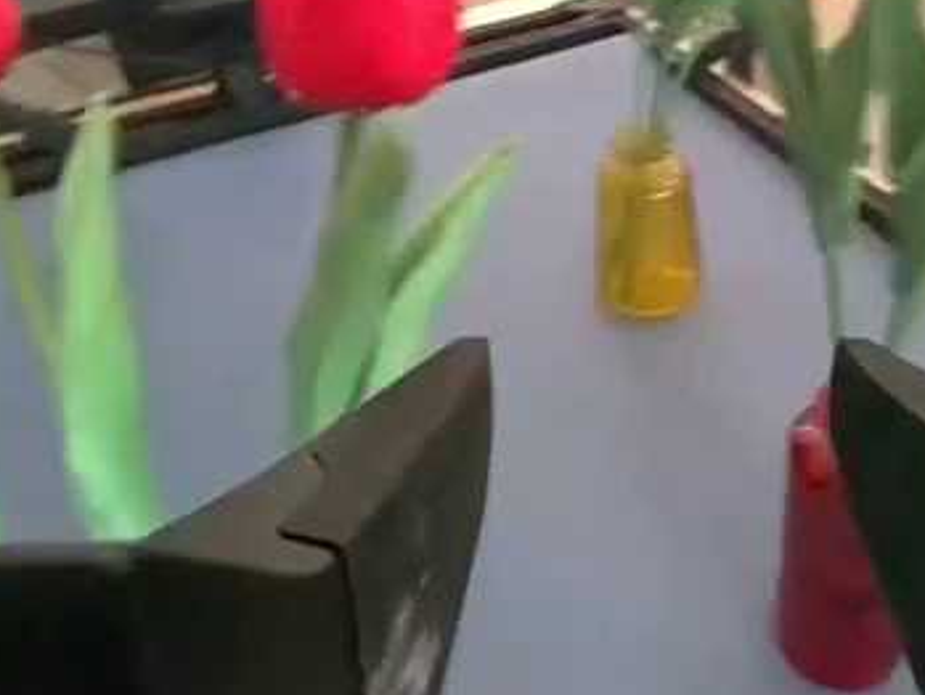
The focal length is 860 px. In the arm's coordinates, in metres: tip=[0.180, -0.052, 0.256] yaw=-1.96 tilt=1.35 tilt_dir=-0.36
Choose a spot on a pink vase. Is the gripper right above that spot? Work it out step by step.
Pink vase: pixel (833, 630)
Going straight down, the gripper lands: below the image
Gap right in the image ≈ 0.058 m
Gap up in the image ≈ 0.109 m
Image right, in the arm's axes = (cos(yaw), sin(yaw)) = (cos(-1.96), sin(-1.96)) = (-0.379, -0.925)
Image up, in the arm's axes = (-sin(yaw), cos(yaw)) = (0.925, -0.379)
Move = gap right × image right + gap up × image up = 0.058 × (-0.379, -0.925) + 0.109 × (0.925, -0.379) = (0.079, -0.095) m
Target = tip + move = (0.180, -0.052) + (0.079, -0.095) = (0.259, -0.147) m
Distance to move = √(0.079² + (-0.095)²) = 0.124 m
Lined up (within 0.02 m)? 0.124 ≥ 0.02, so no
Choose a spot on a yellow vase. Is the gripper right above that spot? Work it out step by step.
Yellow vase: pixel (645, 202)
Going straight down, the gripper lands: below the image
Gap right in the image ≈ 0.003 m
Gap up in the image ≈ 0.343 m
Image right, in the arm's axes = (cos(yaw), sin(yaw)) = (cos(-1.96), sin(-1.96)) = (-0.379, -0.925)
Image up, in the arm's axes = (-sin(yaw), cos(yaw)) = (0.925, -0.379)
Move = gap right × image right + gap up × image up = 0.003 × (-0.379, -0.925) + 0.343 × (0.925, -0.379) = (0.316, -0.133) m
Target = tip + move = (0.180, -0.052) + (0.316, -0.133) = (0.496, -0.185) m
Distance to move = √(0.316² + (-0.133)²) = 0.343 m
Lined up (within 0.02 m)? 0.343 ≥ 0.02, so no
